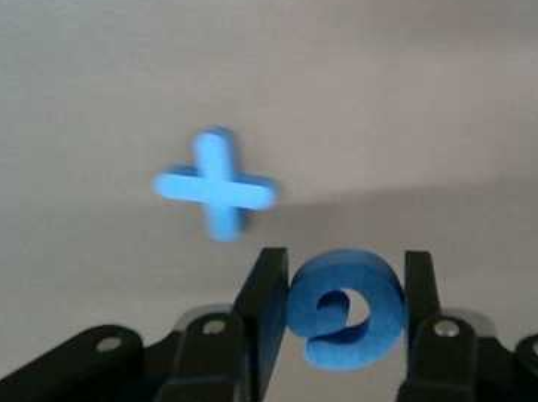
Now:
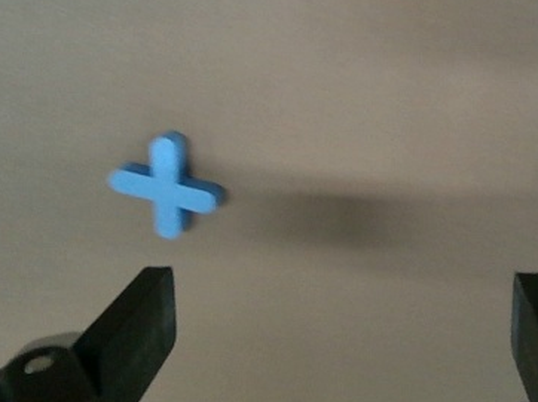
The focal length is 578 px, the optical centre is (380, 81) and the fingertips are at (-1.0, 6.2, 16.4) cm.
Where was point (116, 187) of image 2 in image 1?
[164, 193]
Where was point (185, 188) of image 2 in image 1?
[238, 185]
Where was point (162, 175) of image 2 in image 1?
[212, 174]
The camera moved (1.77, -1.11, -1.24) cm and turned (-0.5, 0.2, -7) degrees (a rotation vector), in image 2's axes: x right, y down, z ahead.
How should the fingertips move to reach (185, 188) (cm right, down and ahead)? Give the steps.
Same point in image 1: (238, 185)
Lens distortion: small
Without the rotation = (238, 185) rotated by (0.5, -0.2, 7) degrees = (225, 162)
Disparity in x = 225 - 185 = 40 px
Pixels from centre = 225 - 380 = -155 px
Depth = (focal length · move right - pixels from centre · move ahead) / disparity = (578 · 1.77 - (-155) · (-1.24)) / 40 = (1023.06 - 192.2) / 40 = 830.86 / 40 = 20.8 cm
Right of the camera = (x - centre x) · depth / focal length = (185 - 380) · 20.8 / 578 = -7.0 cm
Down from the camera = (y - centre y) · depth / focal length = (188 - 81) · 20.8 / 578 = 3.9 cm
From the fingertips = (right, down, depth) - fingertips = (-7.0, 3.9, 20.8) - (-1.0, 6.2, 16.4) = (-6.0, -2.3, 4.4) cm
Is that point where the fingertips would close? no
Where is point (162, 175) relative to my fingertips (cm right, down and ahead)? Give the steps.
Same point in image 1: (212, 174)
Lens distortion: small
Without the rotation = (212, 174) rotated by (0.5, -0.2, 7) degrees = (200, 148)
Disparity in x = 200 - 162 = 38 px
Pixels from centre = 200 - 380 = -180 px
Depth = (focal length · move right - pixels from centre · move ahead) / disparity = (578 · 1.77 - (-180) · (-1.24)) / 38 = (1023.06 - 223.2) / 38 = 799.86 / 38 = 21.0 cm
Right of the camera = (x - centre x) · depth / focal length = (162 - 380) · 21.0 / 578 = -7.9 cm
Down from the camera = (y - centre y) · depth / focal length = (175 - 81) · 21.0 / 578 = 3.4 cm
From the fingertips = (right, down, depth) - fingertips = (-7.9, 3.4, 21.0) - (-1.0, 6.2, 16.4) = (-6.9, -2.8, 4.6) cm
Is that point where the fingertips would close? no
